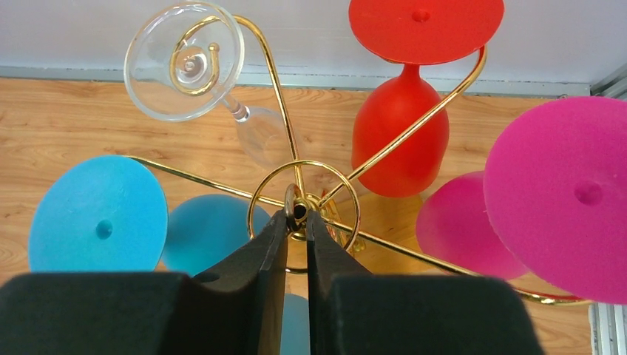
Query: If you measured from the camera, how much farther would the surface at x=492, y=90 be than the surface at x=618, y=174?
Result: The gap is 36.4 cm.
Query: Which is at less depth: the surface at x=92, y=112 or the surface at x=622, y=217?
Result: Going with the surface at x=622, y=217.
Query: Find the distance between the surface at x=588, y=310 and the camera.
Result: That's 40.9 cm.
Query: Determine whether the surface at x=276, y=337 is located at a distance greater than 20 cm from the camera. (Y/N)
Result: N
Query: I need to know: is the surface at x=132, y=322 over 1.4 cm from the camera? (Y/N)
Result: Y
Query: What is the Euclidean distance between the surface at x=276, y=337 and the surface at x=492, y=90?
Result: My estimate is 53.3 cm.
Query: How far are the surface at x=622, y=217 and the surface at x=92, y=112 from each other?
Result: I get 71.4 cm.
